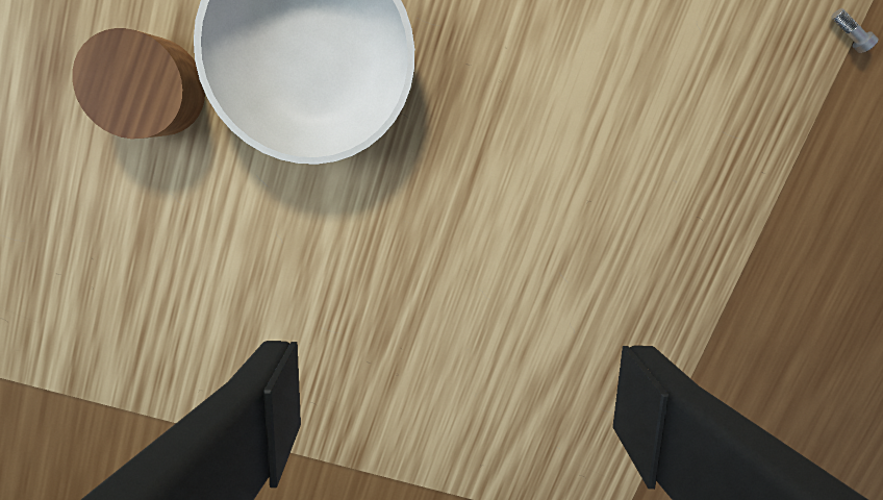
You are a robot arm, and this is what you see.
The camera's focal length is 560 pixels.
Measure the sideways offset of the bowl located at column 305, row 72 from the jaws.
A) 6.4cm to the left B) 6.4cm to the right
A
how should the end effector move to reach the cylinder located at column 136, row 83, relative to itself
A) 13.1cm to the right / 7.5cm down / 12.8cm forward B) 13.1cm to the left / 7.5cm up / 12.8cm forward C) 13.1cm to the left / 7.5cm down / 12.8cm forward D) 13.1cm to the right / 7.5cm up / 12.8cm forward
B
What's the left-right, up-down, front-back correction to get the jaws on the bolt located at column 855, row 31?
A) 20.0cm to the left / 10.0cm down / 15.7cm forward B) 20.0cm to the left / 10.0cm up / 15.7cm forward C) 20.0cm to the right / 10.0cm down / 15.7cm forward D) 20.0cm to the right / 10.0cm up / 15.7cm forward
D
Tell me the along-axis distance from the gripper's tips to the bowl located at column 305, row 72.
A) 10.4cm B) 15.3cm
B
